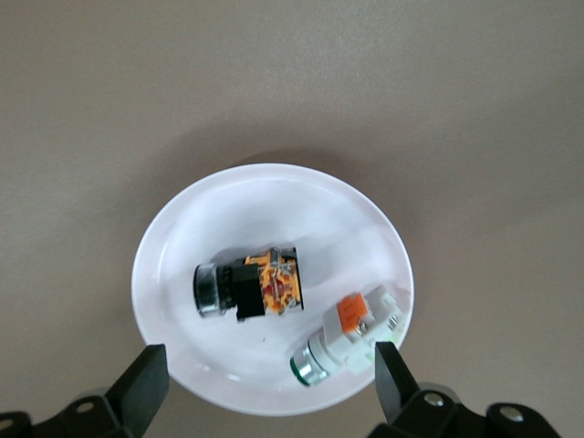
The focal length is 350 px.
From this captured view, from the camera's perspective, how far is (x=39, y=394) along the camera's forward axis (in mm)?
276

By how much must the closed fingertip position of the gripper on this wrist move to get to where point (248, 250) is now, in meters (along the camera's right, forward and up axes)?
(-0.020, 0.076, 0.039)

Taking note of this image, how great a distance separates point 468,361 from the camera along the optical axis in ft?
0.877

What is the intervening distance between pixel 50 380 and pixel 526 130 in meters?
0.385

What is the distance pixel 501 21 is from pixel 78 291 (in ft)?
1.062

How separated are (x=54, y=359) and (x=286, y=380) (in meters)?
0.179

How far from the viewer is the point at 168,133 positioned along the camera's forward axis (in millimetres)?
220

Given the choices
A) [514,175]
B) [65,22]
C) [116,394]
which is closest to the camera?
[116,394]

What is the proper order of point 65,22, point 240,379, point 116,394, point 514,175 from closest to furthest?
point 116,394 < point 65,22 < point 514,175 < point 240,379

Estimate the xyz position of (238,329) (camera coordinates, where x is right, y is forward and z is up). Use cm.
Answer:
(-4.0, 25.6, -8.0)

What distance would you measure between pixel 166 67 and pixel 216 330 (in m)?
0.179

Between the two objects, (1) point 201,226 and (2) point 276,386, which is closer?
(1) point 201,226

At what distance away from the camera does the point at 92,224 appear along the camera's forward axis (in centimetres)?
23.7

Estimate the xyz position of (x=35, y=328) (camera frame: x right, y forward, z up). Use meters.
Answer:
(-0.192, 0.259, -0.080)

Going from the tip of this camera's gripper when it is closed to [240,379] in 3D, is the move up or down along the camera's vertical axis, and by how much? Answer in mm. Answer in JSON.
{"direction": "down", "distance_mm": 60}

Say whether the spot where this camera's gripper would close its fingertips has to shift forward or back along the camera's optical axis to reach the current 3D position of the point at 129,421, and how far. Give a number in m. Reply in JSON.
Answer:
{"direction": "back", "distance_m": 0.050}

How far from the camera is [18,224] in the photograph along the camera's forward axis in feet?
0.776

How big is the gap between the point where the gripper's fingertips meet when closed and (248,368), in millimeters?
115

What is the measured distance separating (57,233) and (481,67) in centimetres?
29.2

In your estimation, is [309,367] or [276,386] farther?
[276,386]

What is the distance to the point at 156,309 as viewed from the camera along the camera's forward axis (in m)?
0.244

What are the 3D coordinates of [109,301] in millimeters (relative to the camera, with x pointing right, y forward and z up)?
(-134, 254, -59)

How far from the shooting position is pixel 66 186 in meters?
0.230

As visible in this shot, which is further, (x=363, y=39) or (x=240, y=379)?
(x=240, y=379)

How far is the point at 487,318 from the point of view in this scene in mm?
257

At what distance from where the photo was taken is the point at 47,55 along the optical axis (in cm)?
20.6

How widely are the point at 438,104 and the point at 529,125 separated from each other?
0.196 ft
